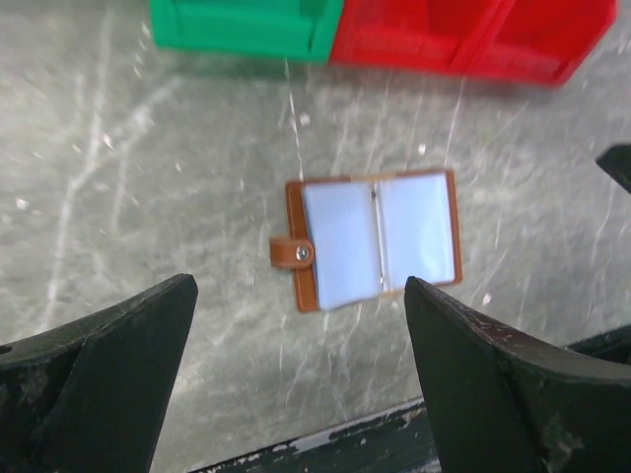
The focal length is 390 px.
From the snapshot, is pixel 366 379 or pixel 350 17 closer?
pixel 350 17

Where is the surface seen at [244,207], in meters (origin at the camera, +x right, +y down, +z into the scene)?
(-0.054, -0.024, 0.295)

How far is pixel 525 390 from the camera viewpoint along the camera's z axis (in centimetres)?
7.4

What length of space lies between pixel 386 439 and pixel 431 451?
0.05 m

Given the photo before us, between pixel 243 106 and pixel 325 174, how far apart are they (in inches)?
3.28

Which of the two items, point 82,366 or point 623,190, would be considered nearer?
point 82,366

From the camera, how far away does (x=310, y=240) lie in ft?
0.99

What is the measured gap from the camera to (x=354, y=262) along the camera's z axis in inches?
12.37

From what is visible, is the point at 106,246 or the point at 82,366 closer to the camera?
the point at 82,366

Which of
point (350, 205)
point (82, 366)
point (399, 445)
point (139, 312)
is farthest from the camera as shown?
point (399, 445)

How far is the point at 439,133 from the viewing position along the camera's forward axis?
1.160 feet

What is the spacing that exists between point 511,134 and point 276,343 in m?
0.30

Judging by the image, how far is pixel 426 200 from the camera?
34.1cm

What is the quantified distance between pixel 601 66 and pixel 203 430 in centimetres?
54.2

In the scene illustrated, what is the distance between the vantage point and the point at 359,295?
32.3 cm

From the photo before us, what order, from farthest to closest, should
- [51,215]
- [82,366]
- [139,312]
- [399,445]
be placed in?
[399,445] → [51,215] → [139,312] → [82,366]

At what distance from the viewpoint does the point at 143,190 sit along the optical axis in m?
0.27

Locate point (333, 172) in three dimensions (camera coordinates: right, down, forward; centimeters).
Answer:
(1.6, -5.5, 32.0)

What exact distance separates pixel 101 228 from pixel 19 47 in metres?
0.12

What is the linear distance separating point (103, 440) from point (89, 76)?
250 mm

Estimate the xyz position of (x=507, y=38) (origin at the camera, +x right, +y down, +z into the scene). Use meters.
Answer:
(0.188, -0.195, 0.372)

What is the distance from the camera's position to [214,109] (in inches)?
11.28

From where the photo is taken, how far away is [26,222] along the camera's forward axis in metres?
0.25
